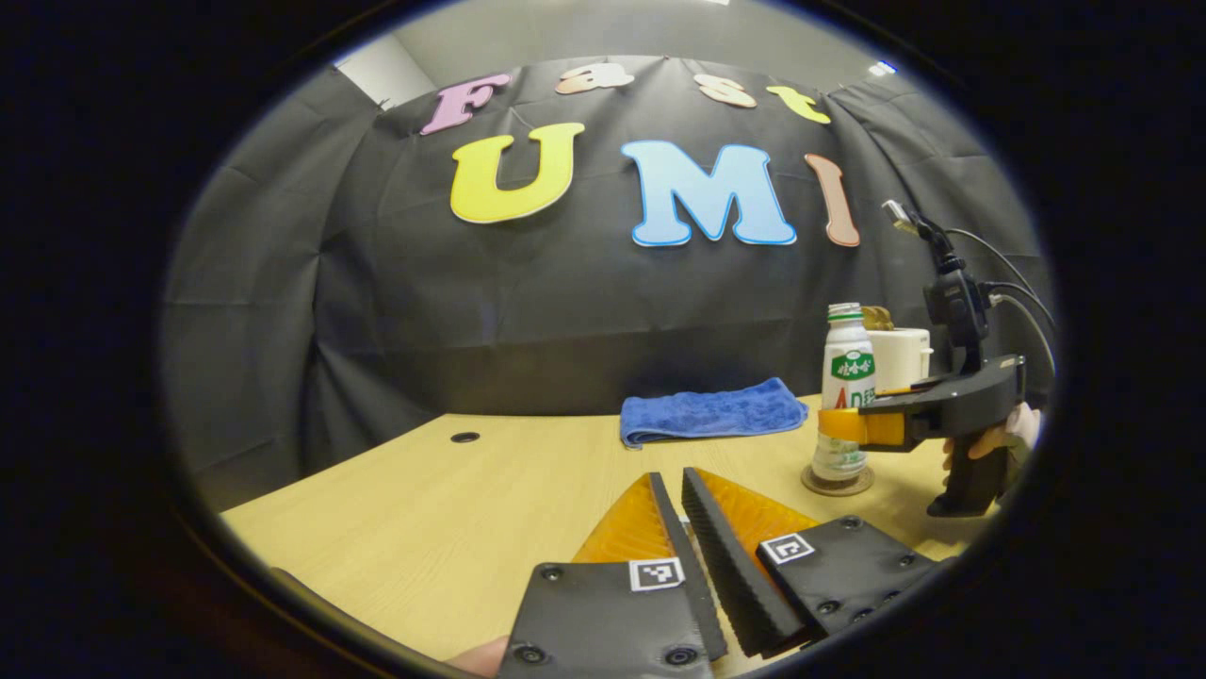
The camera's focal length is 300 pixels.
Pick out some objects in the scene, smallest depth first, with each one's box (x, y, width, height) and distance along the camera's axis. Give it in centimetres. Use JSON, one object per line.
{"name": "white container", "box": [811, 303, 65, 178], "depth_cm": 20.5}
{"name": "blue towel", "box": [621, 377, 186, 73], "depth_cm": 46.7}
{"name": "blue letter M", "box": [621, 141, 175, 105], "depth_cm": 54.5}
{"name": "yellow letter U", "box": [450, 123, 135, 101], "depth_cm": 59.5}

